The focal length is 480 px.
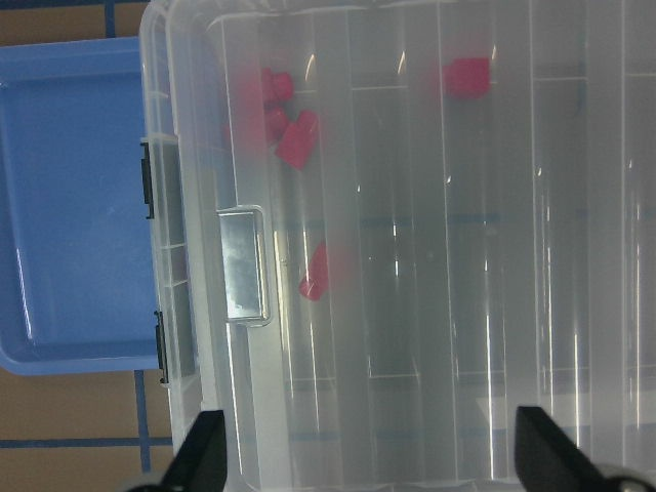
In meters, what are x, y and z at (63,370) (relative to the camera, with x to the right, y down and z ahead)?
(-0.280, 0.128, 0.497)

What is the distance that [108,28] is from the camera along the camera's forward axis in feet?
1.576

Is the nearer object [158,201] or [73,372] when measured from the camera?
[158,201]

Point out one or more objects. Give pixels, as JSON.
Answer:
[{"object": "blocks", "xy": [314, 274]}]

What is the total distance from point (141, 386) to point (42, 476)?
0.160m

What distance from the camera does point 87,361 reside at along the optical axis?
0.496m

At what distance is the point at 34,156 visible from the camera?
49.6 cm

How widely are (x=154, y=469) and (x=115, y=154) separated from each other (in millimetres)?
345

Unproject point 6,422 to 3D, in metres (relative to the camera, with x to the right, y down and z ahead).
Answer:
(-0.362, 0.195, 0.527)

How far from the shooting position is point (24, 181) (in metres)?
0.499

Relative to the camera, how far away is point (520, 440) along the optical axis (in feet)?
0.464

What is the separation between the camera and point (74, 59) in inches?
18.62

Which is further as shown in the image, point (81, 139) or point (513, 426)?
point (81, 139)

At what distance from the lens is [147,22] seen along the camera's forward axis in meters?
0.296

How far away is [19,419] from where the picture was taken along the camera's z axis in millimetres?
527

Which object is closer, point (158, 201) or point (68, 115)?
point (158, 201)

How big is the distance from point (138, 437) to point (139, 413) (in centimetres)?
2.8

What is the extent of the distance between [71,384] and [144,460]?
0.116 metres
